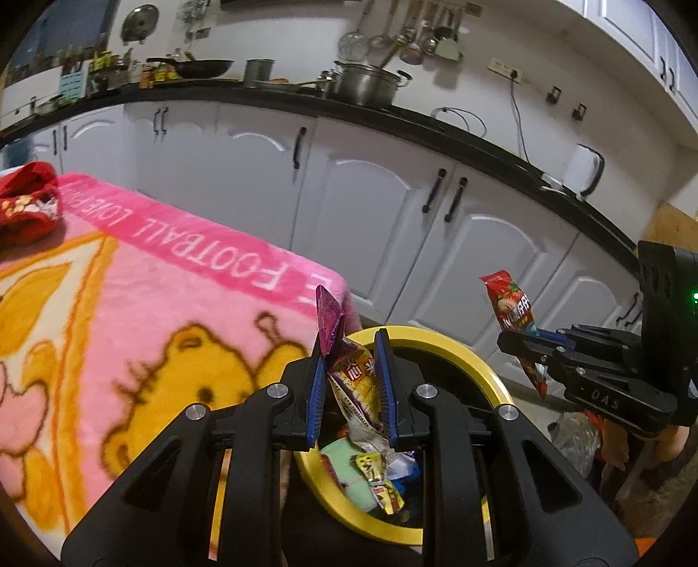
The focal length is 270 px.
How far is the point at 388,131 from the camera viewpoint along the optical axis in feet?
1.930

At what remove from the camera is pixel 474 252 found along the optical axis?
26.48 inches

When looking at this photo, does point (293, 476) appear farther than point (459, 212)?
No

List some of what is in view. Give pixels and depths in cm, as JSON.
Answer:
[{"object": "red packet", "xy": [513, 314], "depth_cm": 16.4}, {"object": "yellow-rimmed trash bin", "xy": [463, 349], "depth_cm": 33.7}, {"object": "pink cartoon blanket", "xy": [143, 305], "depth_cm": 20.4}, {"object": "purple snack wrapper", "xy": [354, 384], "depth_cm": 11.1}]

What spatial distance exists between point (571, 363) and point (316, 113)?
0.744 metres

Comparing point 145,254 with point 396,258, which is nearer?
point 145,254

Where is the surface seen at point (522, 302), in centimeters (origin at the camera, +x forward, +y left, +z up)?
(16.2, -12.4, -1.7)

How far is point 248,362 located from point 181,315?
0.082m

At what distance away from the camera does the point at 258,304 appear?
0.830ft

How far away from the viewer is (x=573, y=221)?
1.643 ft

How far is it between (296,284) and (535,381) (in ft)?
0.819

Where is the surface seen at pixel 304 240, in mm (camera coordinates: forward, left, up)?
(863, 144, 119)

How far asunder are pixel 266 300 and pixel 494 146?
1.090 m

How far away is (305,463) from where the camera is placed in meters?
0.183

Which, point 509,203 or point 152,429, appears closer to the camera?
point 152,429

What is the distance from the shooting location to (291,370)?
0.092 metres

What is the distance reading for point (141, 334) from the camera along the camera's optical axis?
18.1 centimetres

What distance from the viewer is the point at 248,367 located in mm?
197
